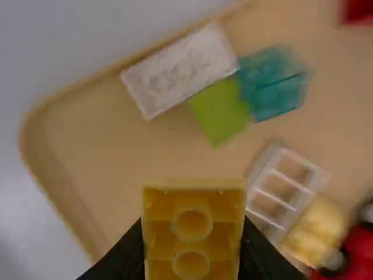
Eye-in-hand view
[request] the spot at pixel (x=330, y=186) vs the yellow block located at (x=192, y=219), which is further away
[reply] The spot at pixel (x=330, y=186), I'd say.
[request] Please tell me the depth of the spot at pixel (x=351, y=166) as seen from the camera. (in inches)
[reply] It's roughly 7.0 inches from the lens.
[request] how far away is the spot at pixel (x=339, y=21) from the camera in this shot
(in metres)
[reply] 0.154 metres.
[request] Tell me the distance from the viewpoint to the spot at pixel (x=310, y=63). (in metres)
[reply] The camera is 0.159 metres from the spot at pixel (x=310, y=63).
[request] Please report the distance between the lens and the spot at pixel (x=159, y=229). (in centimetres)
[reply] Depth: 7.4 centimetres.
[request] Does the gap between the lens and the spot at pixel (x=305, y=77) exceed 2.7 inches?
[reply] Yes.
